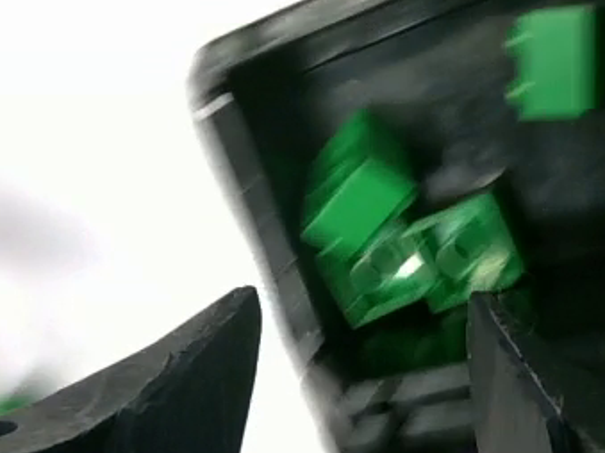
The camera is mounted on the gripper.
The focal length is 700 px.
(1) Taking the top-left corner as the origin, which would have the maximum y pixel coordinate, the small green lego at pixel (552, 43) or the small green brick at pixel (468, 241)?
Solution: The small green brick
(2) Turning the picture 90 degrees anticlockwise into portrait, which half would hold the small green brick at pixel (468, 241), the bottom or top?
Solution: Top
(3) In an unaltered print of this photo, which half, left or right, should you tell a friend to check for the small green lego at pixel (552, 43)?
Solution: Right
